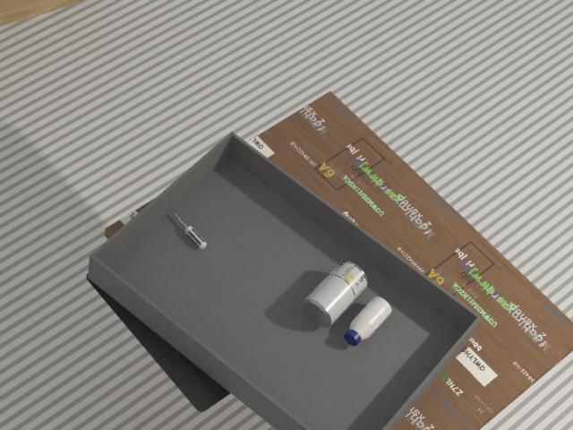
(1) Estimate depth: the spot at (208,318).
Solution: 2.40 m
(2) What's the depth to the screwdriver at (192,235)?
Solution: 2.48 m
(3) Please report the distance between the lens and the bottle at (367,321).
Solution: 2.40 m
